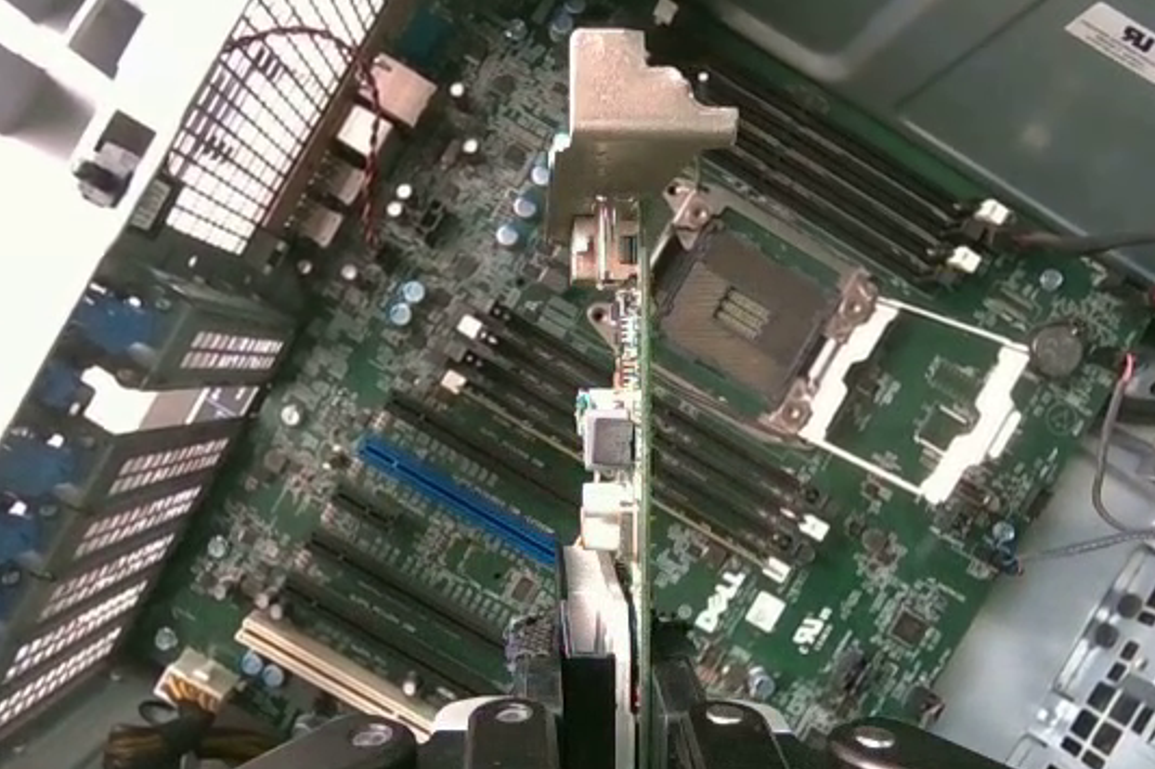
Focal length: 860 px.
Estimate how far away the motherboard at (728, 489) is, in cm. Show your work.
Real size ≈ 29.4 cm
Edges: (300, 265), (971, 617)
Apparent size = √((971 − 300)² + (617 − 265)²) = 758 px
Distance from the camera = focal length × real size / apparent size = 860 × 29.4 / 758 = 33.4 cm
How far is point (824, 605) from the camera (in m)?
0.335
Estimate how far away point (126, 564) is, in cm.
28.3
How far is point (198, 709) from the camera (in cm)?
28.6
